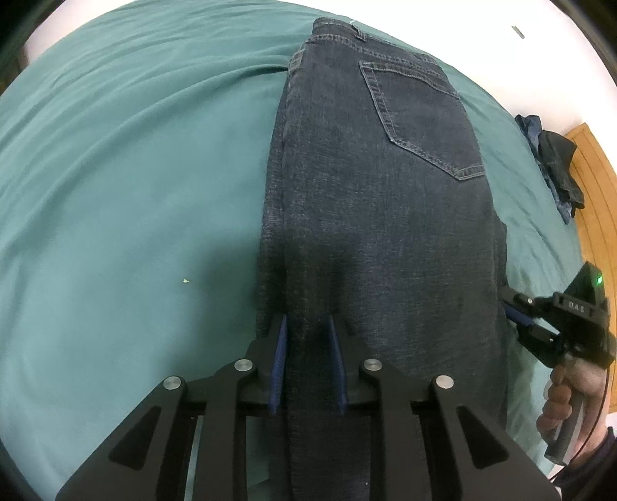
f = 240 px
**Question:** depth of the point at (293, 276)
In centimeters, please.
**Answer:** Looks like 10.7 centimeters.

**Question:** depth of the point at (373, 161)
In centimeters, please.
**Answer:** Looks like 13.2 centimeters.

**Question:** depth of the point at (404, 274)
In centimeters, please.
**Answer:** Looks like 12.5 centimeters.

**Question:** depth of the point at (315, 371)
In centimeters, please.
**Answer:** Looks like 10.0 centimeters.

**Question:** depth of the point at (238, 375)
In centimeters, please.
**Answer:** Looks like 6.6 centimeters.

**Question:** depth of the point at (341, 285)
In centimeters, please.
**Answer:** Looks like 11.3 centimeters.

